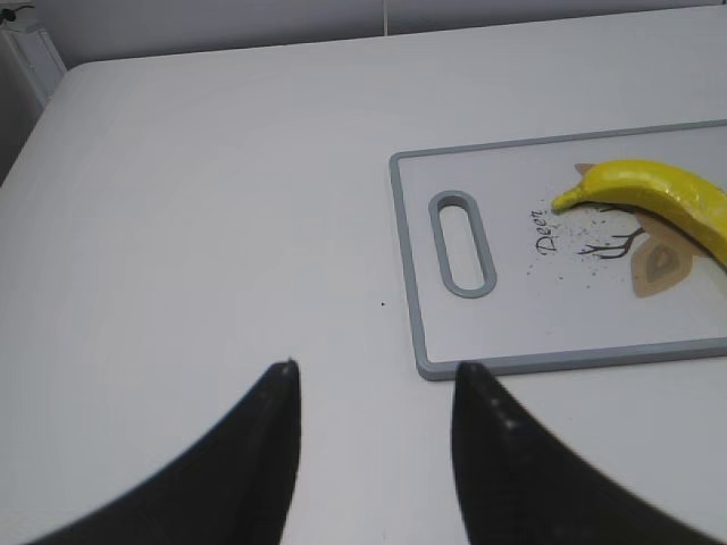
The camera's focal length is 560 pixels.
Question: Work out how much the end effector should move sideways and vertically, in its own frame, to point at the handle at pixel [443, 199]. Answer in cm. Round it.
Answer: Go 6cm right and 5cm down.

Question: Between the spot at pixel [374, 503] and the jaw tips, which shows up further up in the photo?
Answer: In the photo, the jaw tips appear further up.

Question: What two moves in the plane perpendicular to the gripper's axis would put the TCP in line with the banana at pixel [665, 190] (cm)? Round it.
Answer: The gripper should go 22cm right and 3cm down.

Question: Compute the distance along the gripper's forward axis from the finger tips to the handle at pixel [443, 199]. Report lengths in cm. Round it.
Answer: Roughly 36cm ahead of the tips.

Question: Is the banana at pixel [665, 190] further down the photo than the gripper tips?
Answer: No.

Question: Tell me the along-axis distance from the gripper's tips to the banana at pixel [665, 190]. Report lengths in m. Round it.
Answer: The banana at pixel [665, 190]: 0.31m.

